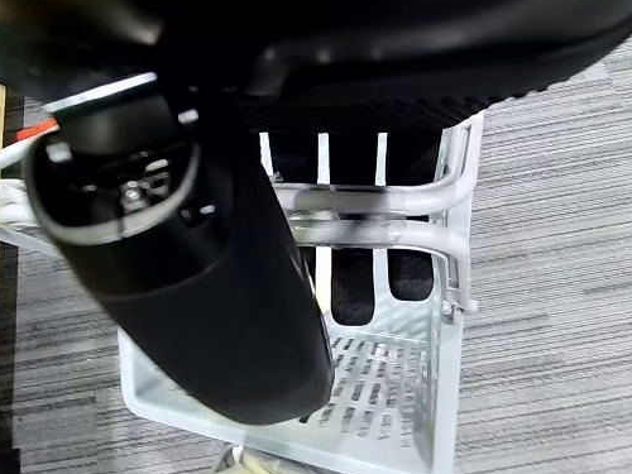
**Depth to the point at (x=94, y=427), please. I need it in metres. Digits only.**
0.591

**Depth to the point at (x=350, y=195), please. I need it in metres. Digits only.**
0.103

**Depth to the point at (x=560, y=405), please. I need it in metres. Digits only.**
0.526

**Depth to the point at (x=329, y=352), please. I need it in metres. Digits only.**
0.088

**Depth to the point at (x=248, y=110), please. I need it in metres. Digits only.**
0.061

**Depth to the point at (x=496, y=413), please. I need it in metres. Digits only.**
0.532

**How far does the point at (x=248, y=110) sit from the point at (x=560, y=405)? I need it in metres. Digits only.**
0.642

